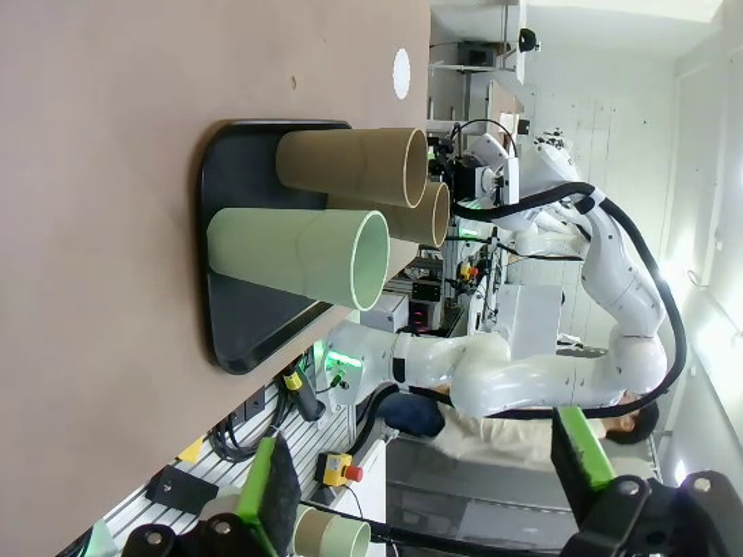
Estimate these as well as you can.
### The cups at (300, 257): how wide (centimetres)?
About 7.1 cm

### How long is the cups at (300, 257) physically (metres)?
About 0.170 m

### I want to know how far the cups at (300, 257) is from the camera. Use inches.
About 15.3 in

